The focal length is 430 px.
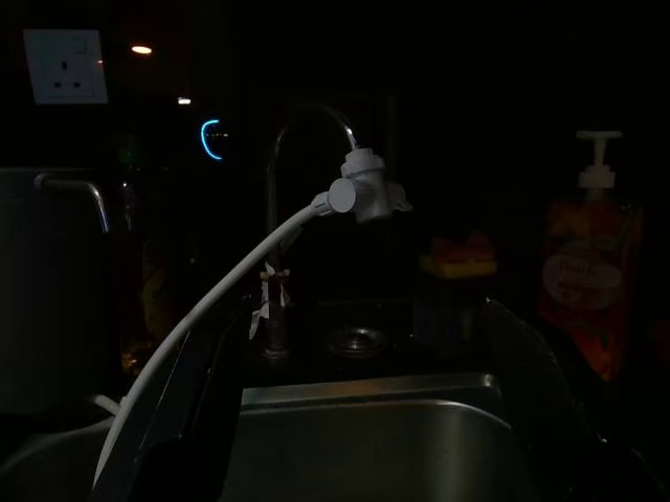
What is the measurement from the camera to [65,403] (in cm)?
42.6

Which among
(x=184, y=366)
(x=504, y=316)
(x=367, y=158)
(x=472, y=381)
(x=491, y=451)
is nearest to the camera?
(x=184, y=366)

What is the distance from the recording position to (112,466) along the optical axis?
0.199ft

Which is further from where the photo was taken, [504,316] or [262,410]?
[262,410]

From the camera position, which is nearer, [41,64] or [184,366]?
[184,366]

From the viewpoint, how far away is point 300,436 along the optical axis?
0.463m

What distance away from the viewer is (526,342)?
0.086m

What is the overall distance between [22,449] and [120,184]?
0.908ft

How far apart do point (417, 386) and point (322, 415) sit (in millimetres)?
117

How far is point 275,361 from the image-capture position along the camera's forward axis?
1.686 feet

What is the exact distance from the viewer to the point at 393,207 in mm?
368

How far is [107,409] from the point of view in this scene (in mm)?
444

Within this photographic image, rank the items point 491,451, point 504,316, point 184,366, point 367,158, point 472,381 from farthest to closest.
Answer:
point 472,381 > point 491,451 > point 367,158 > point 504,316 > point 184,366

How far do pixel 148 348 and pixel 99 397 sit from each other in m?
0.067

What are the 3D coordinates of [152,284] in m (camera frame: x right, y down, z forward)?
(-0.209, 0.048, 0.476)

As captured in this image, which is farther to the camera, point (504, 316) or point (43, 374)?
point (43, 374)

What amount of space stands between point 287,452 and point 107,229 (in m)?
0.304

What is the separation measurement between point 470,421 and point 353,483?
0.148 meters

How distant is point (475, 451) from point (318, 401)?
0.179 m

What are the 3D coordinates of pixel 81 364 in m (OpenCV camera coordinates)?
(-0.263, 0.126, 0.431)

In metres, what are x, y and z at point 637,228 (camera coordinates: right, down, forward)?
(0.306, -0.014, 0.429)

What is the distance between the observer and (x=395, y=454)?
0.472m

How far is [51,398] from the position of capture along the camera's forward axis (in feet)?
1.367
